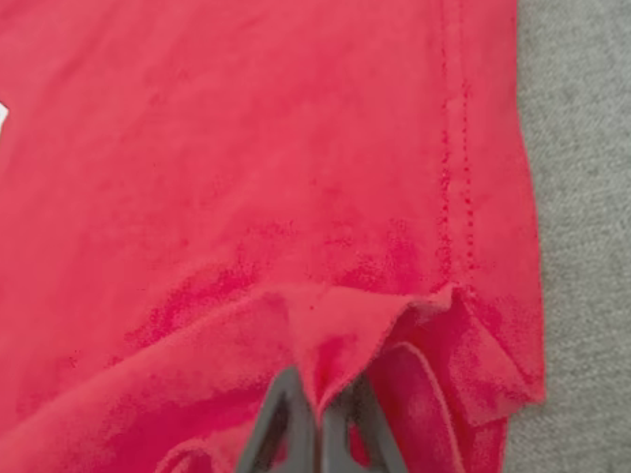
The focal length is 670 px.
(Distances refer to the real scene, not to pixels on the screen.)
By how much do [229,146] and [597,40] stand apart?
0.276 feet

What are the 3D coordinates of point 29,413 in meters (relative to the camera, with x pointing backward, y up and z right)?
(-0.144, -0.039, -0.063)

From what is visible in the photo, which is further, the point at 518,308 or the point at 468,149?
the point at 468,149

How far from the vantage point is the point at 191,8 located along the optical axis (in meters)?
0.197

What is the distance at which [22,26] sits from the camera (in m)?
0.222

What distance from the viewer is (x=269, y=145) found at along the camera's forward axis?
0.162 meters

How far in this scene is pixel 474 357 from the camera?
11.7 cm

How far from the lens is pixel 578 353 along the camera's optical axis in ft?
0.377

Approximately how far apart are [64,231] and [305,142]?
6.4 centimetres

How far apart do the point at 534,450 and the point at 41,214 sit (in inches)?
5.22

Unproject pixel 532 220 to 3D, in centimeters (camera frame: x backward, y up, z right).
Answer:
(-13.0, 0.3, 4.2)

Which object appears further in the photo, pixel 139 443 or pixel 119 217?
pixel 119 217

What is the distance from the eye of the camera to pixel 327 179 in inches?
5.95

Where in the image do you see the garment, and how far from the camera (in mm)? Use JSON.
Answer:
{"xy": [124, 97], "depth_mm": 188}

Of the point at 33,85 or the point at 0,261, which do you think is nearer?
the point at 0,261

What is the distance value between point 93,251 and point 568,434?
11.5 centimetres

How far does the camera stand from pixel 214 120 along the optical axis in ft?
0.566

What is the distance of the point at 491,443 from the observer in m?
0.112
